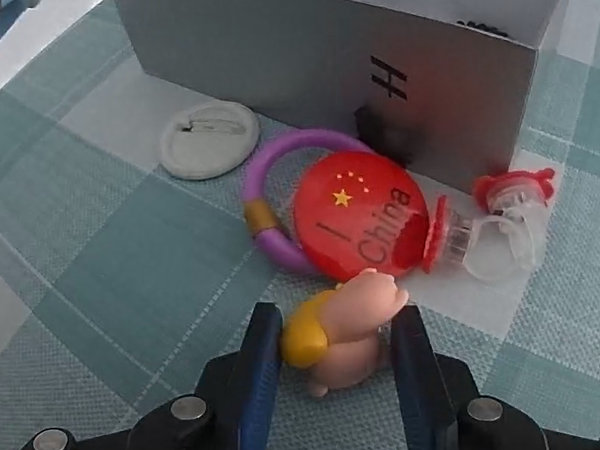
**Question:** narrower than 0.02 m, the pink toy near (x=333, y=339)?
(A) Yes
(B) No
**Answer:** B

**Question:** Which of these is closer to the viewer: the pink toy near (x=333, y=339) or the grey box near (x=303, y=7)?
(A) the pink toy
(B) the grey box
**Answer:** A

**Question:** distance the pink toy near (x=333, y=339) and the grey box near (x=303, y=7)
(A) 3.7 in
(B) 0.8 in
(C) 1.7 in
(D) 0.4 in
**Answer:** A

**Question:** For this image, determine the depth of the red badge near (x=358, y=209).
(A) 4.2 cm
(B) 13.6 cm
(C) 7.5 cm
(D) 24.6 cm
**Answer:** B

